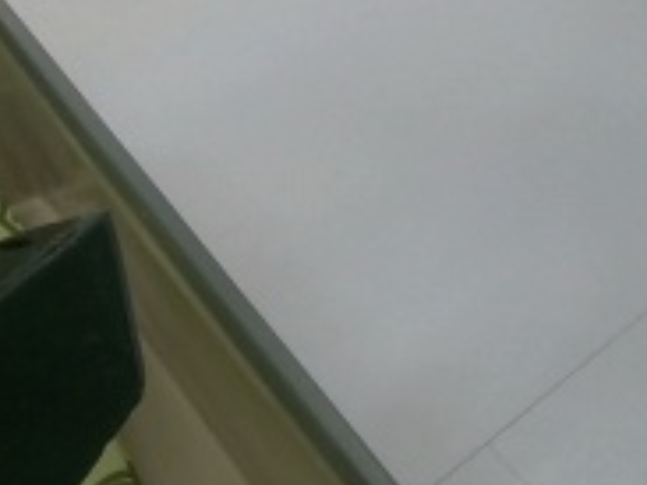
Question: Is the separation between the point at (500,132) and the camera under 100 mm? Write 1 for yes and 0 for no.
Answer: 0

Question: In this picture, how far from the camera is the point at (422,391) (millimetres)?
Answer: 237 mm.

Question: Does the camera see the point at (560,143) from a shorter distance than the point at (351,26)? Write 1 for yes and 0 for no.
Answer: 1

